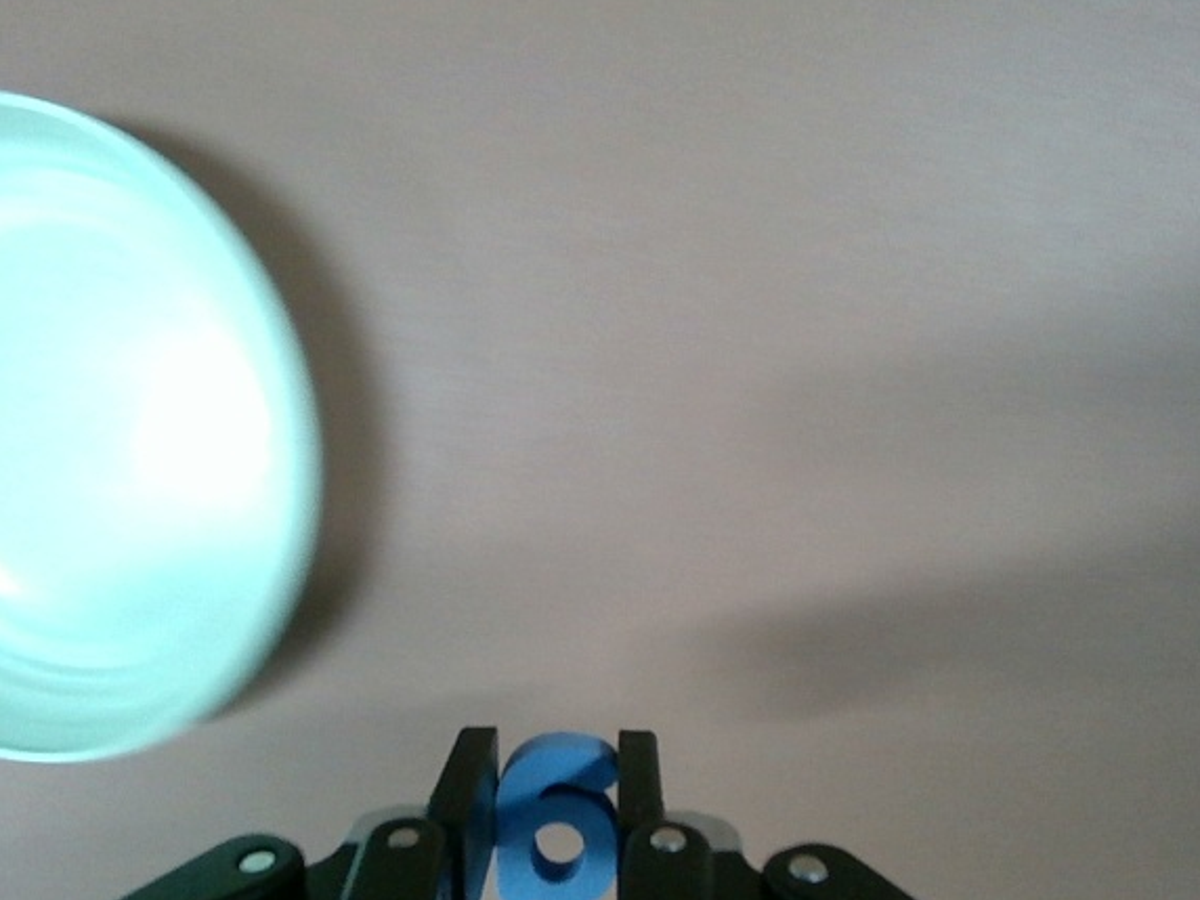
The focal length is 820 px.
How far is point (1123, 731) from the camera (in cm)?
23.2
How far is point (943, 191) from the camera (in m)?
0.218
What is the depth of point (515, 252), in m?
0.236
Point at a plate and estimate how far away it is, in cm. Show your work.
Location: (126, 433)
Edge pixels: (124, 135), (124, 752)
Size in pixels = 752 - 135 = 617 px
Actual size ≈ 17.9 cm
Distance from the camera = focal length · actual size / size in pixels = 820 · 17.9 / 617 = 23.8 cm
